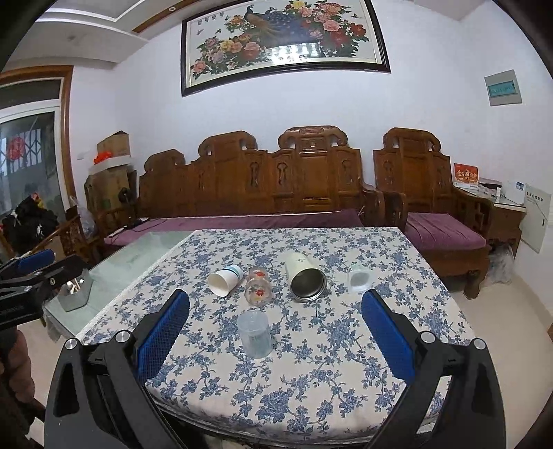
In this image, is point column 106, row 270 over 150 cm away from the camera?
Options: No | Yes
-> No
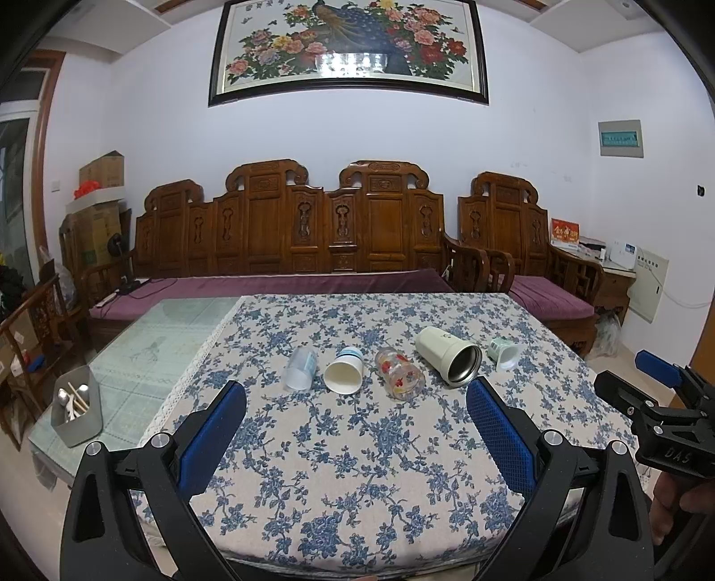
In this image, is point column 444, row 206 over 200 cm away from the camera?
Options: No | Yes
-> No
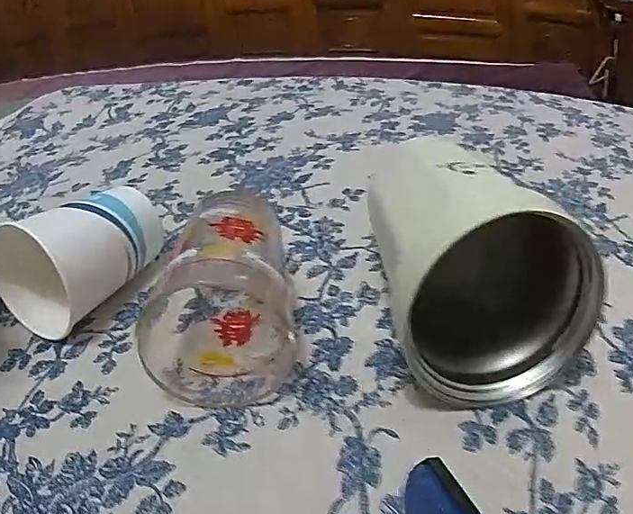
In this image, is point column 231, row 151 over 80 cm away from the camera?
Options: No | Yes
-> No
